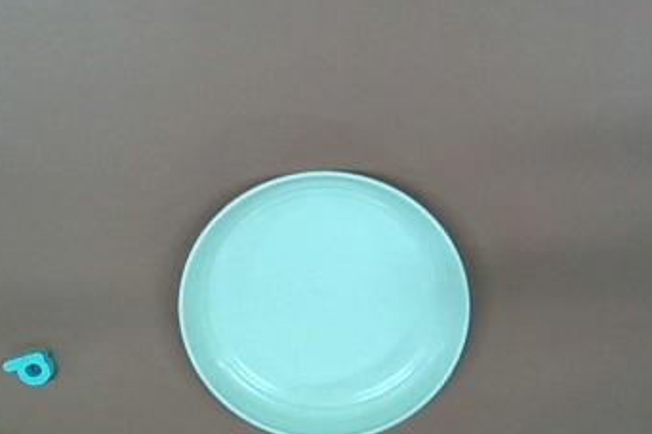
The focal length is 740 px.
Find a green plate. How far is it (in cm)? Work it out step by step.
Location: (325, 305)
Endpoints: (178, 307), (471, 307)
Apparent size = 471 - 178 = 293 px
True size ≈ 20.0 cm
Depth = focal length × true size / apparent size = 740 × 20.0 / 293 = 50.5 cm
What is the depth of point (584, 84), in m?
0.490
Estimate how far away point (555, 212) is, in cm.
51.3
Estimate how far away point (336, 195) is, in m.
0.499
